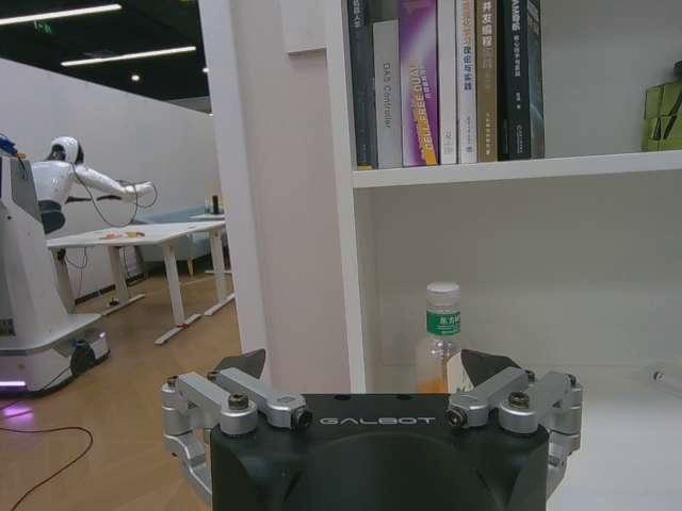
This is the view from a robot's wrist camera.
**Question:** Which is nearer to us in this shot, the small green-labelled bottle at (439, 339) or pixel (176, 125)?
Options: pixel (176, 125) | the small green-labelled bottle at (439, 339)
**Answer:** the small green-labelled bottle at (439, 339)

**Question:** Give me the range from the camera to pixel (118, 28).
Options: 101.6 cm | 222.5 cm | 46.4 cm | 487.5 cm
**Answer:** 487.5 cm

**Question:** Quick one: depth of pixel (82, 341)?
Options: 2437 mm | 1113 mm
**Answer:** 2437 mm

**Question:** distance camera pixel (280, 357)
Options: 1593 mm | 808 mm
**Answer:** 808 mm

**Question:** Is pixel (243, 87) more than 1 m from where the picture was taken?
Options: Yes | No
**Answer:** No

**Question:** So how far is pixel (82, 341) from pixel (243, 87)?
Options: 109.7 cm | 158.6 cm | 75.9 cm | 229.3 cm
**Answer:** 229.3 cm

